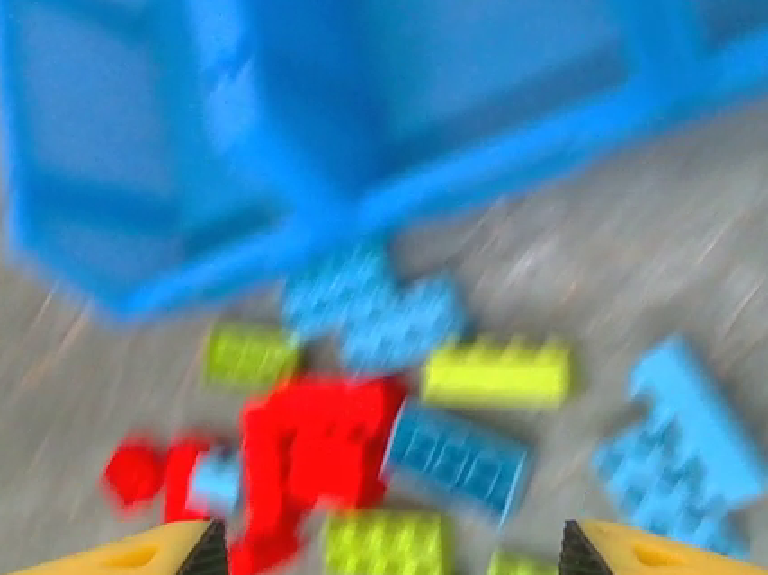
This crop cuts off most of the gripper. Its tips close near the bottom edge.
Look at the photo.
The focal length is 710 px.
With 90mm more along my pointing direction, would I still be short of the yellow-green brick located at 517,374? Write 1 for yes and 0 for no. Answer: 1
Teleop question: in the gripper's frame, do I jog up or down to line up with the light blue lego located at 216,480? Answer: down
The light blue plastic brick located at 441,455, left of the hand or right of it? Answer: right
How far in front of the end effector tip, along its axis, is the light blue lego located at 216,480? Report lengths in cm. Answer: 22.2cm
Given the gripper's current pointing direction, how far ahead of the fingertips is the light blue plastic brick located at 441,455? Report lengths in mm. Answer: 189mm
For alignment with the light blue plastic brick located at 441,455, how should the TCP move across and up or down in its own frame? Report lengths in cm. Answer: right 2.3cm / down 13.9cm
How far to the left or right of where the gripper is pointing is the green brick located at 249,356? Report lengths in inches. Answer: left 3.1in
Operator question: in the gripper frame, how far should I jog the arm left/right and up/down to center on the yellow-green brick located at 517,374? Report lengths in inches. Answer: right 2.1in / down 3.6in
